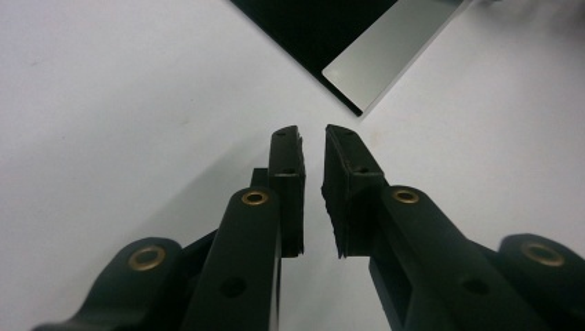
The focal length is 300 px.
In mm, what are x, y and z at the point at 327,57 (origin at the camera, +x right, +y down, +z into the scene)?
(18, -56, 154)

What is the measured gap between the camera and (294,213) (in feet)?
0.266

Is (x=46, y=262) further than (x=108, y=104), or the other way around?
(x=108, y=104)

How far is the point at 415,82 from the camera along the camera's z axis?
16.6cm

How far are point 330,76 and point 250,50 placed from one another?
4.2 centimetres

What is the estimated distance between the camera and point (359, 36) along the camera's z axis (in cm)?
16.4

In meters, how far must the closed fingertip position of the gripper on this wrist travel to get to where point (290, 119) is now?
0.037

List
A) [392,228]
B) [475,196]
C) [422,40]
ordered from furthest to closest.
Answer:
[422,40] → [475,196] → [392,228]

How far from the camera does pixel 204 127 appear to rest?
0.129 m

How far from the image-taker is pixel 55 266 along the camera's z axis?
101 millimetres

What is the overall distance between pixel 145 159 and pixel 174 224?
29 mm

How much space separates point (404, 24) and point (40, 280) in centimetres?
20.8

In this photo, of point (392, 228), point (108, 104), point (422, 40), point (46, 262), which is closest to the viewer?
point (392, 228)

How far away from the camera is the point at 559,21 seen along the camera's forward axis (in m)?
0.217

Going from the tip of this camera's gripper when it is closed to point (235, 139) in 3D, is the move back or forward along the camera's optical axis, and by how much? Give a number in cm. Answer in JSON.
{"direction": "forward", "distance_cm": 2.3}

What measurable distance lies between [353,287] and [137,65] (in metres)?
0.132

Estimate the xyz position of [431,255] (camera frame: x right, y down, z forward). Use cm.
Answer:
(2.6, 1.7, 5.7)

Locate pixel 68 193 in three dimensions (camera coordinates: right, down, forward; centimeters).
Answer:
(-8.2, 1.0, 10.9)

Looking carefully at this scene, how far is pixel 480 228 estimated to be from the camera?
0.148m

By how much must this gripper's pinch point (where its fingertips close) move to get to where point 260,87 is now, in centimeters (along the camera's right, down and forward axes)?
(-2.0, -3.2, 3.3)

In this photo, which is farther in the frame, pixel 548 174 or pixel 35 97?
pixel 548 174

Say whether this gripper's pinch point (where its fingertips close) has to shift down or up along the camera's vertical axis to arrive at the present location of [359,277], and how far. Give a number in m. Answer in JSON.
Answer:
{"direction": "down", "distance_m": 0.052}

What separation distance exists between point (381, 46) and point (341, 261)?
0.386 ft

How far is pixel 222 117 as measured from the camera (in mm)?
132

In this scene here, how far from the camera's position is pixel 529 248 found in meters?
0.060

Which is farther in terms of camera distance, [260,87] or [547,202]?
[547,202]

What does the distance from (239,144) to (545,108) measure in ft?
0.632
